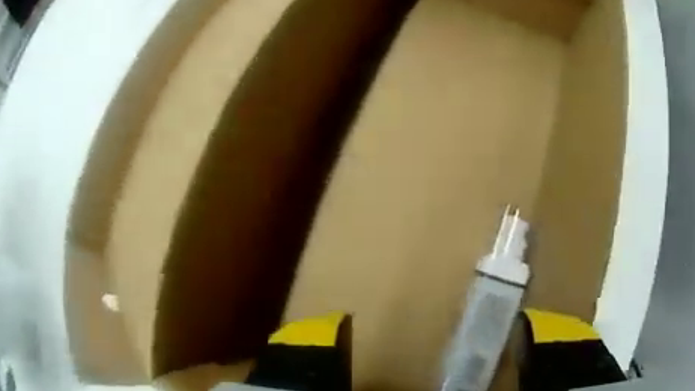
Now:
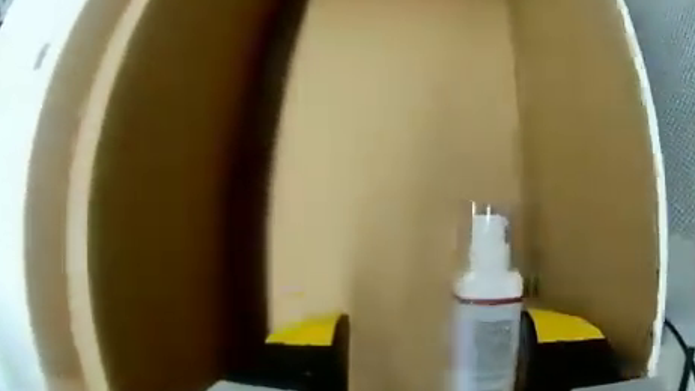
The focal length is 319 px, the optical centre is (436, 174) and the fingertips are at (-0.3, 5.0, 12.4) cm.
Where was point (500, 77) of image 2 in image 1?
[541, 124]
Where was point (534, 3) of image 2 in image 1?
[579, 67]
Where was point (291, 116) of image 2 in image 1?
[361, 124]
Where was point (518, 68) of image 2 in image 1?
[556, 120]
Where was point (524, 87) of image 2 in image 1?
[557, 134]
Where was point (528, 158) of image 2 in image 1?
[547, 188]
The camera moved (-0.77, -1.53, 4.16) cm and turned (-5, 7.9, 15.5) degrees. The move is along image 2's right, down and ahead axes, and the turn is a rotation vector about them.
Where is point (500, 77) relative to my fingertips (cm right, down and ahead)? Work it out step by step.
Match in image 1: (541, 124)
Lens distortion: too large to triangulate
Depth ≈ 16.9 cm
Right of the camera ≈ 3.6 cm
Down from the camera ≈ -5.4 cm
From the fingertips = (right, down, depth) - fingertips = (3.6, -5.4, 16.9) - (-0.3, 5.0, 12.4) = (3.9, -10.4, 4.5) cm
If I closed now, would that point be between the fingertips? no
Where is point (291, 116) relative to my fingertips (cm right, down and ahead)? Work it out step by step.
Match in image 1: (361, 124)
Lens distortion: too large to triangulate
Depth ≈ 14.3 cm
Right of the camera ≈ -7.1 cm
Down from the camera ≈ -2.8 cm
From the fingertips = (right, down, depth) - fingertips = (-7.1, -2.8, 14.3) - (-0.3, 5.0, 12.4) = (-6.8, -7.8, 1.9) cm
If I closed now, would that point be between the fingertips? no
